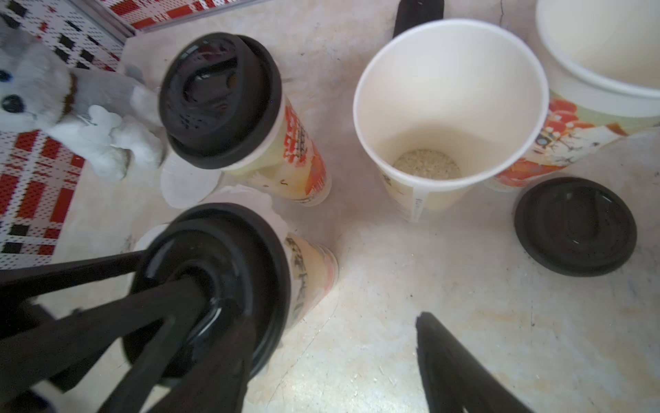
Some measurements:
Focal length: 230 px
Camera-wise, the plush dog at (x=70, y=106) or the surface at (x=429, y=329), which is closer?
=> surface at (x=429, y=329)
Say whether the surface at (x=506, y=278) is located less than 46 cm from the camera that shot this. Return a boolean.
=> True
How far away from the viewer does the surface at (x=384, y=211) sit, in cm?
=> 28.2
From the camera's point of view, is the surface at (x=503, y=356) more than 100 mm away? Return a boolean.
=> True
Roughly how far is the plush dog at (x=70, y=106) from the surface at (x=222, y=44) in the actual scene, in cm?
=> 33.3
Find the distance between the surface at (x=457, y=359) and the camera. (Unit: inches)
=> 2.7
